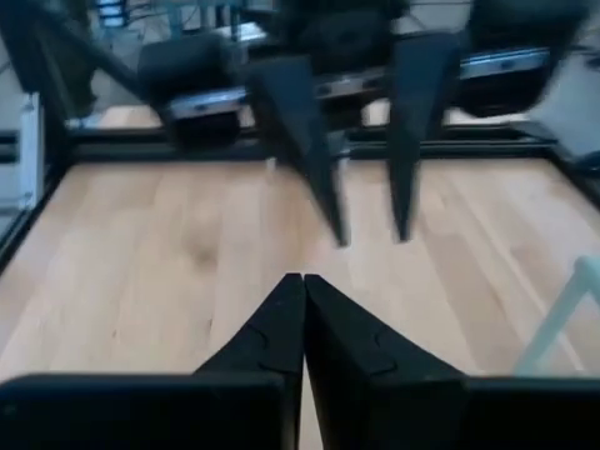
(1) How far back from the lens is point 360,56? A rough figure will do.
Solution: Its depth is about 7 inches.
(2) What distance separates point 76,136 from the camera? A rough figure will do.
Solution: The depth is 23 inches.
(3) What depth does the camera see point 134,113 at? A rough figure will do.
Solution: 26 inches or so.
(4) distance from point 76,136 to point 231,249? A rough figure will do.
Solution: ~13 inches
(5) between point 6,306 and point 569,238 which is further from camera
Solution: Point 569,238.
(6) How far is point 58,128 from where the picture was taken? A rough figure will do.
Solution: The depth is 21 inches.
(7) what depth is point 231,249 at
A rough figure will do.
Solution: 18 inches or so.
